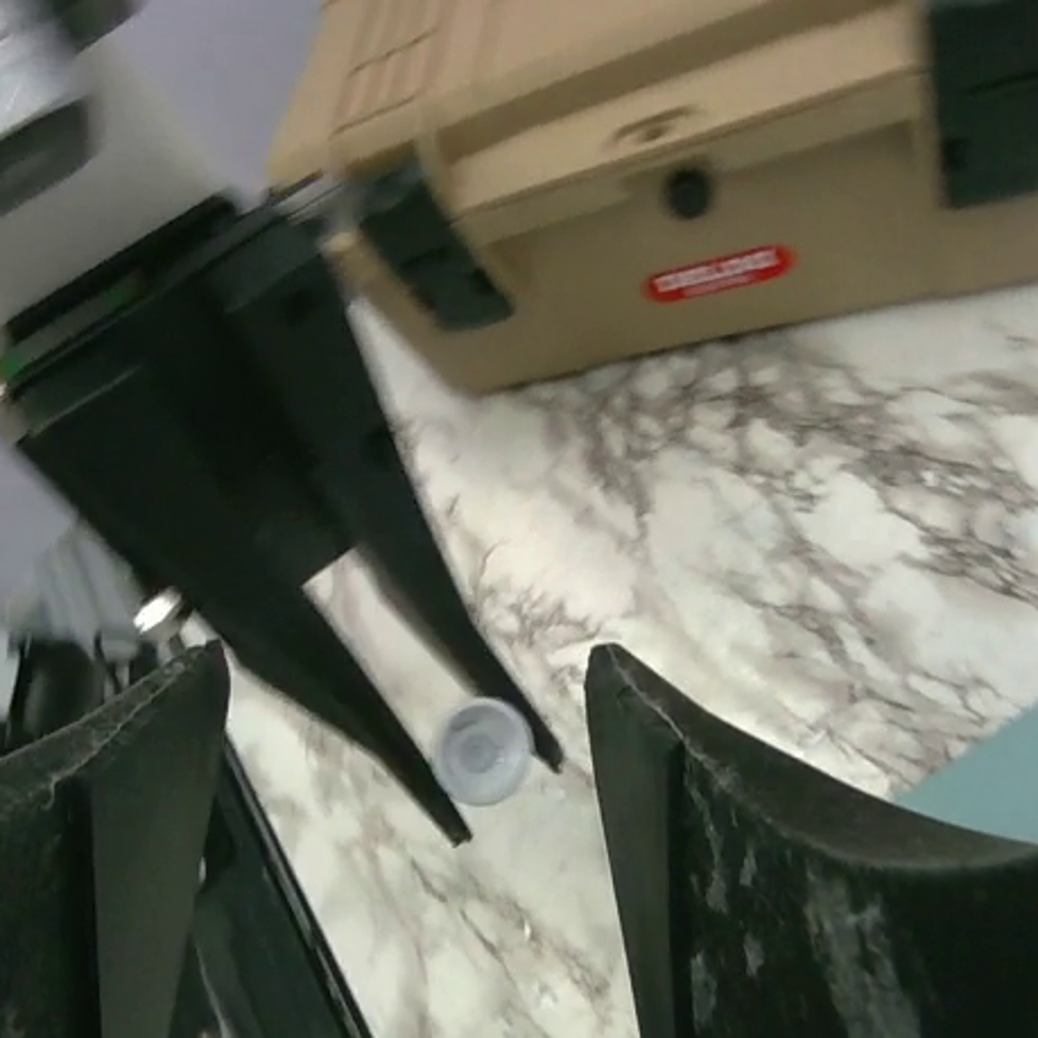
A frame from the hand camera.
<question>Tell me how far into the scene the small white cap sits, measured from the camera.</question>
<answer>0.178 m</answer>
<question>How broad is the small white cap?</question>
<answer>0.019 m</answer>
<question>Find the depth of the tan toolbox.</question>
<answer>0.402 m</answer>
